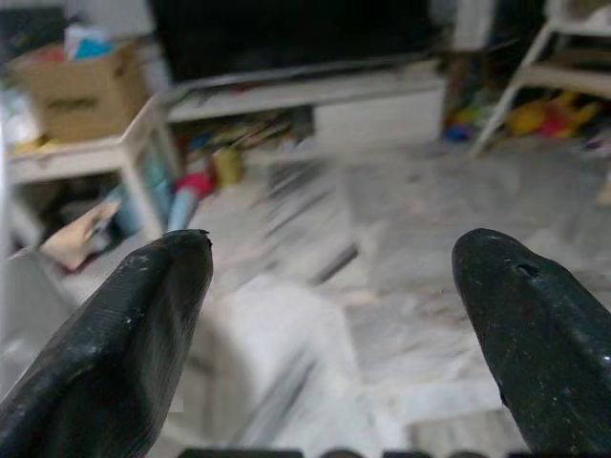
Is the surface at (513, 369) more than 0.2 m from where the picture was taken? Answer yes or no.
No.
How far is the surface at (300, 413) from me, looking through this camera?
Estimated at 0.857 m.
How far off is the surface at (154, 410) from whoever took this picture?
Somewhere near 0.069 m.
Which one's nearer, the surface at (269, 335) or the surface at (131, 295)?
The surface at (131, 295), by the look of it.
Say the depth of the surface at (497, 263).
0.079 m or so.
Measure the surface at (513, 369) to the surface at (497, 263), straight line.
It's about 0.021 m.
